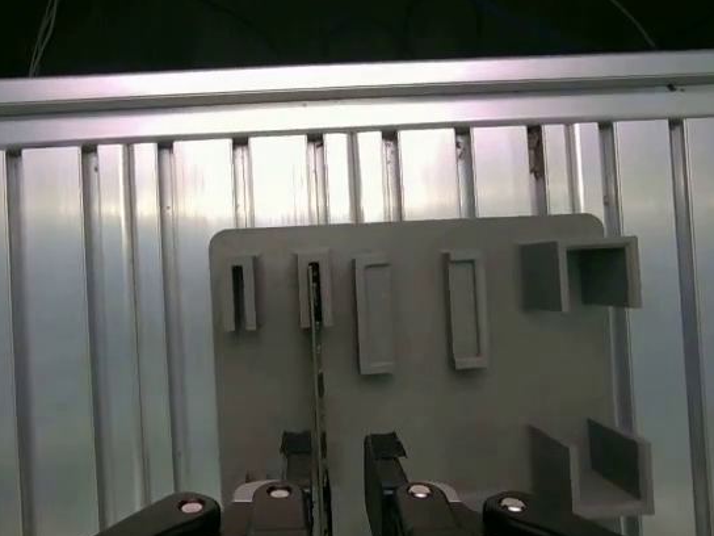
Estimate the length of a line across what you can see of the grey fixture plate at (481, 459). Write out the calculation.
Real span ≈ 20.5 cm
Edge pixels: (218, 395), (610, 373)
Apparent span = √((610 − 218)² + (395 − 373)²) = 393 px
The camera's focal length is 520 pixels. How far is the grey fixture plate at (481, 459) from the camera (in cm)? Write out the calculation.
Distance from the camera = focal length × real span ÷ apparent span = 520 × 20.5 ÷ 393 = 27.1 cm
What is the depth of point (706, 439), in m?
0.28
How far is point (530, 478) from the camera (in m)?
0.27
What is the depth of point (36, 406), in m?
0.27
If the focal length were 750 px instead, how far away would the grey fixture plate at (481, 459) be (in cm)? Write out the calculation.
Distance from the camera = focal length × real span ÷ apparent span = 750 × 20.5 ÷ 393 = 39.1 cm
